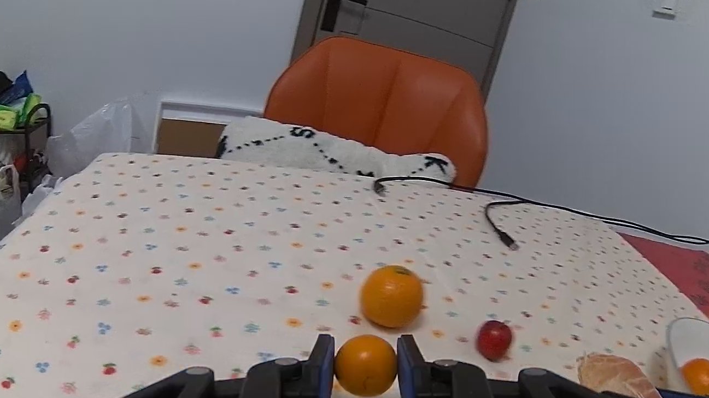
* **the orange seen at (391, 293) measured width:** 0.037 m.
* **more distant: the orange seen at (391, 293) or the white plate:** The white plate.
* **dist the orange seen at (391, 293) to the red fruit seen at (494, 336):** 0.071 m.
